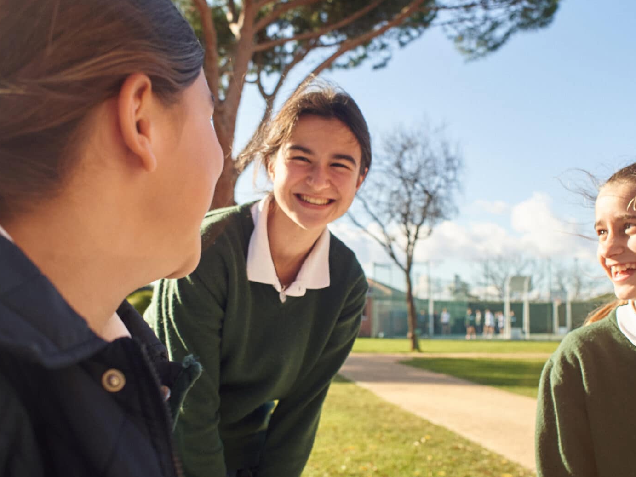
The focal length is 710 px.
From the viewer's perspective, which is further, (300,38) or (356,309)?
(300,38)

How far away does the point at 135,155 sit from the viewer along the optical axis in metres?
1.00

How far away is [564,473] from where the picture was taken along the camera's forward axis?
6.32 feet

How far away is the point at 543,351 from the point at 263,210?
24096 millimetres

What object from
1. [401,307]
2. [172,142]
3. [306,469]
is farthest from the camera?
[401,307]

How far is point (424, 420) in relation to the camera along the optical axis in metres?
8.65

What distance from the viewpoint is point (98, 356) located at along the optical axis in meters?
0.91

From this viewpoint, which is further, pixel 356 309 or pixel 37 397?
pixel 356 309

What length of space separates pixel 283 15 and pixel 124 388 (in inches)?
581

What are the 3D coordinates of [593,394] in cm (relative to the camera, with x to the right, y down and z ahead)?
(79, 45, 199)

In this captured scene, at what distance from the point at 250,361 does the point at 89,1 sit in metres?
1.29

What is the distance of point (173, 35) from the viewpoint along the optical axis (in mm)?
1053

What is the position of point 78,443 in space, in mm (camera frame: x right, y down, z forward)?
(-285, 245, 844)

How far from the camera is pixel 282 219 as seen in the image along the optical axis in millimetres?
2192

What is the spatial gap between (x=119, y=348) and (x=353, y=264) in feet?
4.54

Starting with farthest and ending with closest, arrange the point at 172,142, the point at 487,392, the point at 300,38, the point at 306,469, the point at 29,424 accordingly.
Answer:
1. the point at 300,38
2. the point at 487,392
3. the point at 306,469
4. the point at 172,142
5. the point at 29,424

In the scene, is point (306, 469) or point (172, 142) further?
point (306, 469)

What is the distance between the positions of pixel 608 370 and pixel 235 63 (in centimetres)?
1141

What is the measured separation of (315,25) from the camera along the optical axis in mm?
14948

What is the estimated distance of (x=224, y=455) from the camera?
2.09 m

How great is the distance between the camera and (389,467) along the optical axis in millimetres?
6149

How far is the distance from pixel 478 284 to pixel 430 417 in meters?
34.6

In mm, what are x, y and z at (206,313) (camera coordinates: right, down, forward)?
(-306, 208, 1954)
